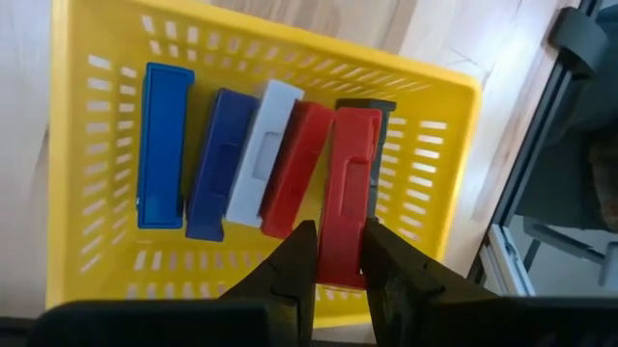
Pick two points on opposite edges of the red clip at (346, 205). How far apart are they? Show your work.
Physical span: about 5.3 cm
Endpoints: (339, 285), (356, 109)
Span in the image = sqrt((356 - 339)^2 + (285 - 109)^2) = 177 px
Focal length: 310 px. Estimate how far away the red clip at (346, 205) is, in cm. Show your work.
Distance = focal length * physical span / span in the image = 310 * 5.3 / 177 = 9.3 cm
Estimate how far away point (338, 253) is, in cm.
9.1
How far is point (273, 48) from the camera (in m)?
0.115
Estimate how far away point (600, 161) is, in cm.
66.5
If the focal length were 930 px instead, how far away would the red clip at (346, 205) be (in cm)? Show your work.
Distance = focal length * physical span / span in the image = 930 * 5.3 / 177 = 27.8 cm
